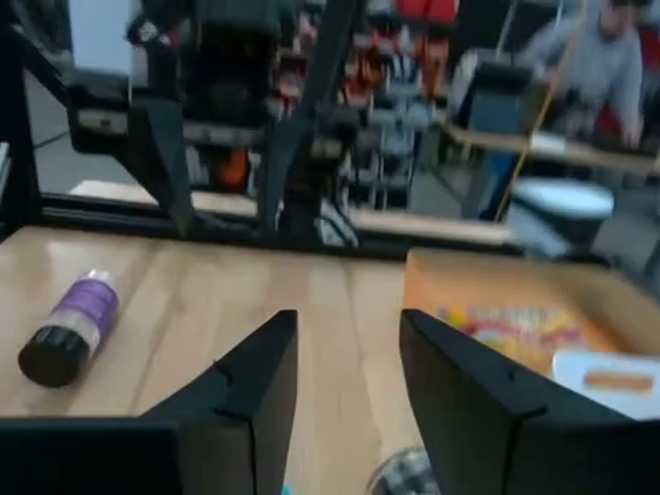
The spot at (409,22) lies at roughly 195.8 cm from the camera.
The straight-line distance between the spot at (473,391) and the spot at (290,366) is 3.3 cm.
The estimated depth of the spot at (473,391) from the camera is 7.0 cm.
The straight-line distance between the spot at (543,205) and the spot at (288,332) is 207.9 cm.
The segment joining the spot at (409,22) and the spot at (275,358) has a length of 215.9 cm.
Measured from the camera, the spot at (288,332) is 9.0 cm away.
